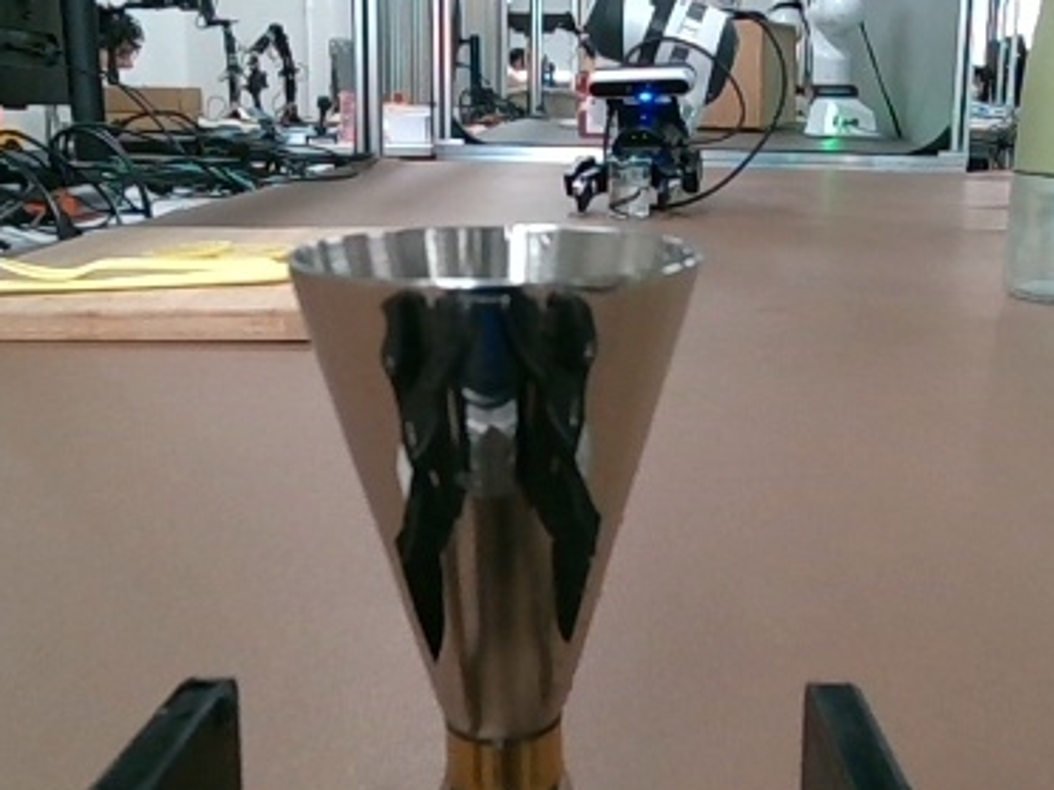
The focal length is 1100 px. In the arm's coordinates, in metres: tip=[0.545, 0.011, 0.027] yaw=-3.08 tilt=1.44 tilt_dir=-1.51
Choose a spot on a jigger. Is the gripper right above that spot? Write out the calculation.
Jigger: at (497, 581)
Where the gripper would land: (525, 713)
Error right in the image ≈ 0.000 m
Error up in the image ≈ -0.036 m (as if seen from straight overhead; perspective puts the point's pixel above the landing spot)
Image right, in the arm's axes = (cos(yaw), sin(yaw)) = (cos(-3.08), sin(-3.08)) = (-0.998, -0.062)
Image up, in the arm's axes = (-sin(yaw), cos(yaw)) = (0.062, -0.998)
Move = error right * image right + error up * image up = 0.000 * (-0.998, -0.062) + (-0.036) * (0.062, -0.998) = (-0.002, 0.036) m
New position = tip + move = (0.545, 0.011) + (-0.002, 0.036) = (0.543, 0.047) m
Length of the move = sqrt((-0.002)^2 + 0.036^2) = 0.036 m
Lined up (within 0.02 m)? 0.036 >= 0.02, so no
